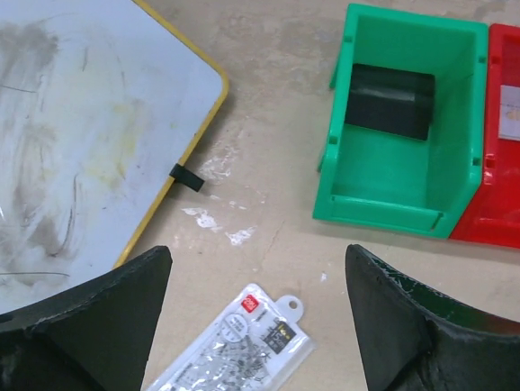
How far does the smudged whiteboard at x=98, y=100 lie from the point of view of this shot? No need to be exact.
Answer:
284 mm
By how much, and which way, is the smudged whiteboard off to the side of the gripper? No need to be exact.
Answer:
left 136 mm
